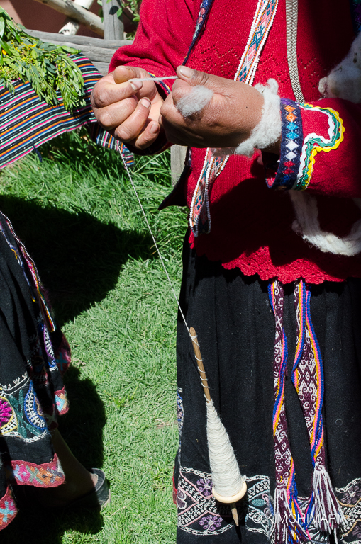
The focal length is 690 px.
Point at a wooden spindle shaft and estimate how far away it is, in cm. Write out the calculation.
Position in the image: (208, 397)
Edges: (192, 326), (236, 525)
Size in pixels = sqrt((236 - 192)^2 + (525 - 326)^2) = 204 px
Real size ≈ 29.1 cm
Depth = focal length * real size / size in pixels = 690 * 29.1 / 204 = 98.4 cm
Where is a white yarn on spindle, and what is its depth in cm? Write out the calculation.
Position in the image: (222, 456)
Edges: (208, 401), (231, 496)
Size in pixels = sqrt((231 - 208)^2 + (496 - 401)^2) = 98 px
Real size ≈ 14.1 cm
Depth = focal length * real size / size in pixels = 690 * 14.1 / 98 = 99.3 cm
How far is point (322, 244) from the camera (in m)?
0.873
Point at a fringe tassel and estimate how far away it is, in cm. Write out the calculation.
Position in the image: (325, 502)
Edges: (318, 463), (336, 540)
Size in pixels = sqrt((336 - 318)^2 + (540 - 463)^2) = 79 px
Real size ≈ 11.2 cm
Depth = focal length * real size / size in pixels = 690 * 11.2 / 79 = 97.8 cm
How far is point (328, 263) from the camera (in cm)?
89.8
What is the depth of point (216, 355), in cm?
102.5
